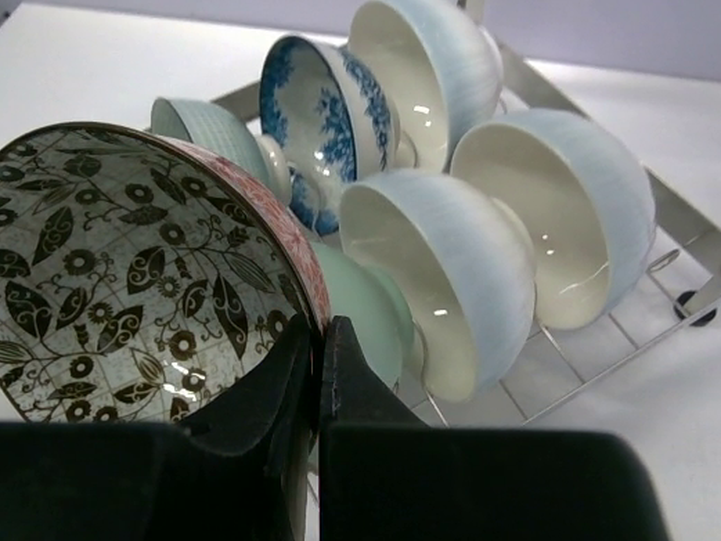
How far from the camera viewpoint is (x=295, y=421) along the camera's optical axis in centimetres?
8.4

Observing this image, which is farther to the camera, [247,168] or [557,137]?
[247,168]

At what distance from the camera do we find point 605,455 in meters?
0.03

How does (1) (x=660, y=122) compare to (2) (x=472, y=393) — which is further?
(1) (x=660, y=122)

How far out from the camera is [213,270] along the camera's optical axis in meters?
0.19

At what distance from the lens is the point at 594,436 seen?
0.117 feet

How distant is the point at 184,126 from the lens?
26.8cm

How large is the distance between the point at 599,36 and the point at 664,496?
364 millimetres

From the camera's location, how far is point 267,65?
1.116ft

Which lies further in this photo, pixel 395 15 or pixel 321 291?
pixel 395 15

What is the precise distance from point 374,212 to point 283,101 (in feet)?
0.45

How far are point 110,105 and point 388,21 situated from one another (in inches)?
11.38

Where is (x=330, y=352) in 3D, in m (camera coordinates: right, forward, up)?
(-0.007, 0.115, -0.017)

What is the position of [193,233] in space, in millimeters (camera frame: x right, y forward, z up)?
(-56, 179, 12)

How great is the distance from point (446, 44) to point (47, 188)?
21.5 cm

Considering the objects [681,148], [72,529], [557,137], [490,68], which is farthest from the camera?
[681,148]

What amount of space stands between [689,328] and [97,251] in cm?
35.5

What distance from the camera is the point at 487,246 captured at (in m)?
0.23

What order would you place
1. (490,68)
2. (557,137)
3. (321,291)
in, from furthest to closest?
1. (490,68)
2. (557,137)
3. (321,291)

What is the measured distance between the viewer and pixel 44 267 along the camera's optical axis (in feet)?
0.56

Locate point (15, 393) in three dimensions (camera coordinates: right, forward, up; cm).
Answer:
(-11.0, 16.9, -3.9)

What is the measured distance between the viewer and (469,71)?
296mm
